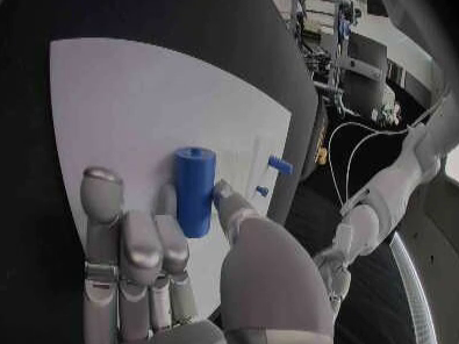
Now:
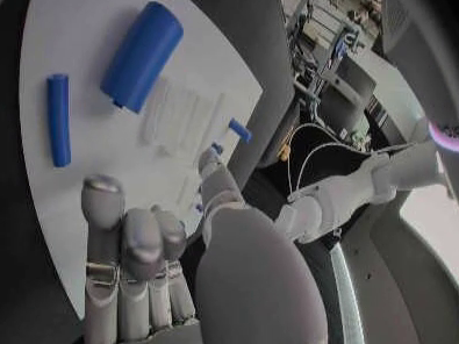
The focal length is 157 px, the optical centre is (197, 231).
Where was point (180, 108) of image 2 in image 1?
[221, 171]
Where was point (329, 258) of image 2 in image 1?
[390, 252]
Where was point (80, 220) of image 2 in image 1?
hidden
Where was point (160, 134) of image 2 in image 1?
hidden
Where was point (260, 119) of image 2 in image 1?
[294, 140]
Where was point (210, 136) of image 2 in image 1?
[252, 183]
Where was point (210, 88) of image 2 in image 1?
[245, 139]
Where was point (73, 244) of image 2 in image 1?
hidden
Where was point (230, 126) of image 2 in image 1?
[269, 164]
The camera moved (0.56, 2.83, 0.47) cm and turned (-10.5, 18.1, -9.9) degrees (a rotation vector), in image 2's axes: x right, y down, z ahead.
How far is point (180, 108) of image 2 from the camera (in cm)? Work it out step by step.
In image 1: (221, 171)
Lens distortion: too large to triangulate
Depth by eye ≈ 15.9 cm
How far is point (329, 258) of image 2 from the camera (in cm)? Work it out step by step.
In image 1: (390, 252)
Lens distortion: too large to triangulate
Depth by eye ≈ 236.7 cm
